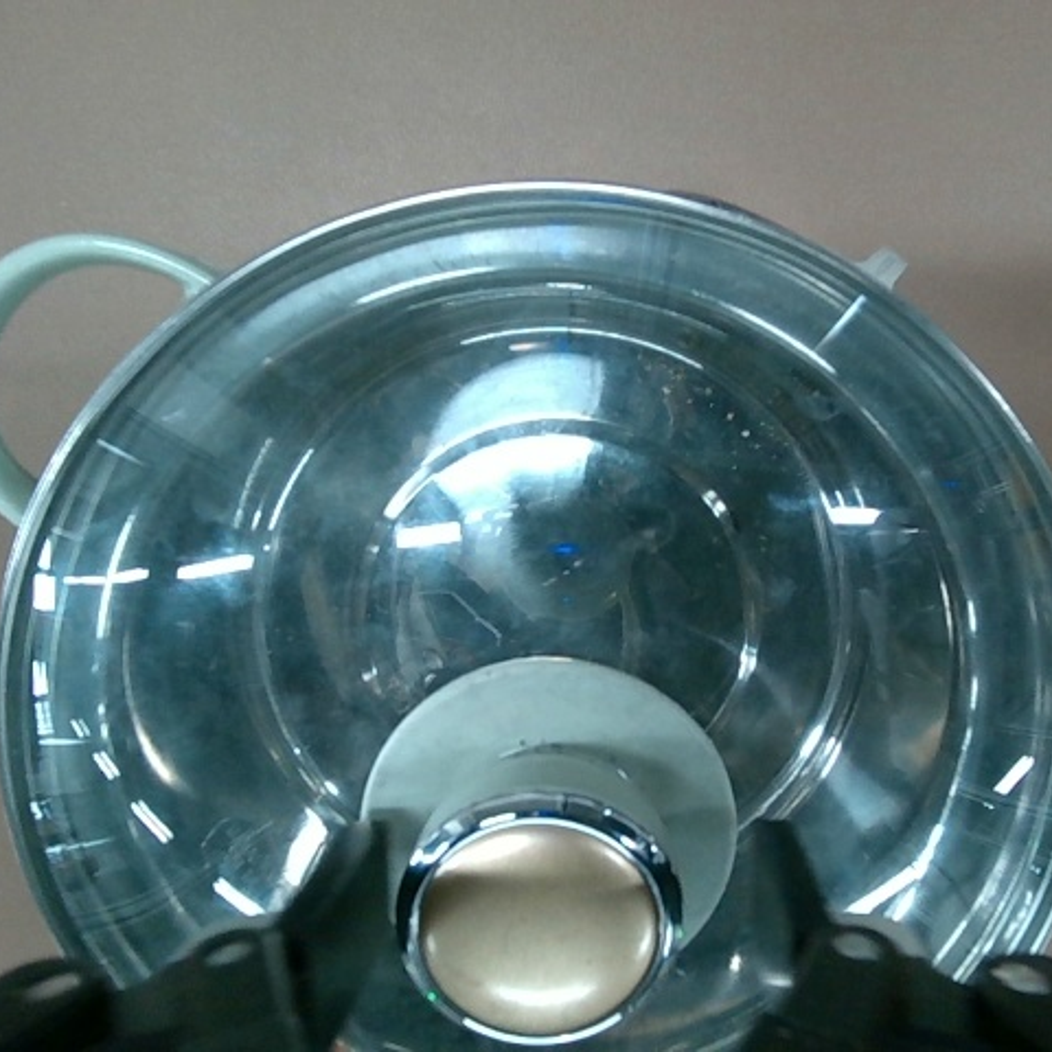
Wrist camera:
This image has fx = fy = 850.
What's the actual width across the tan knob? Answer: roughly 3.7cm
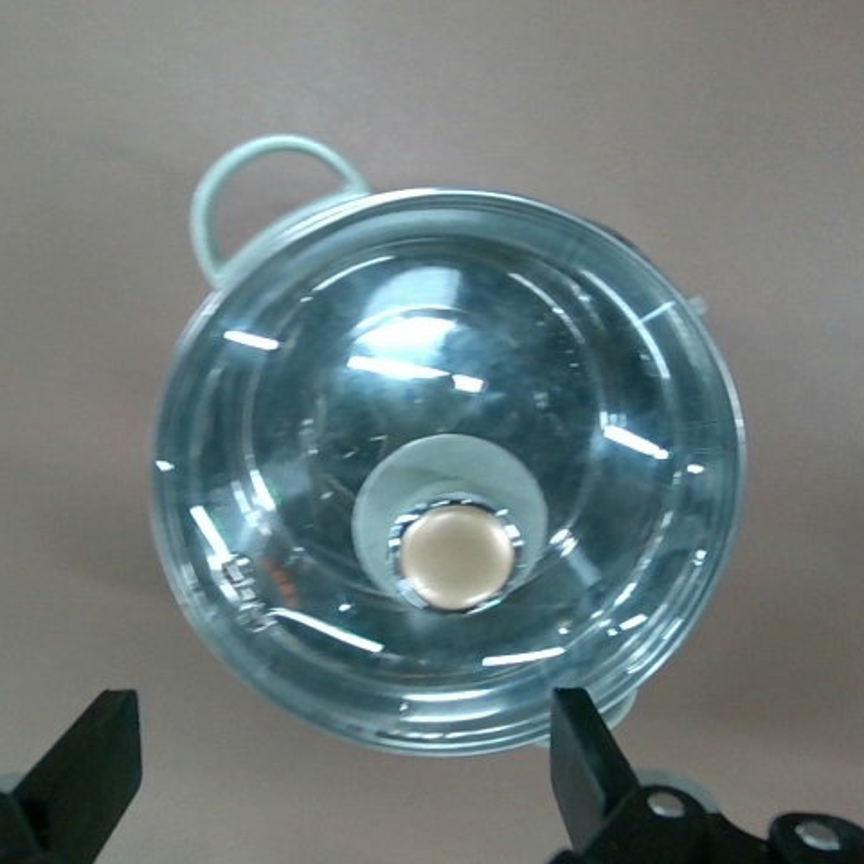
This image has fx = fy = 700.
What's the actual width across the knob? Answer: roughly 3.7cm
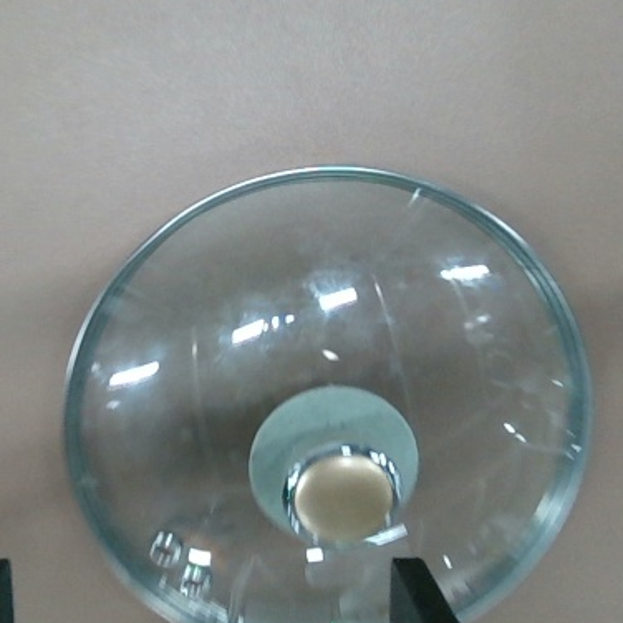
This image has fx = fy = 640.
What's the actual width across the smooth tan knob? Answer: roughly 3.7cm
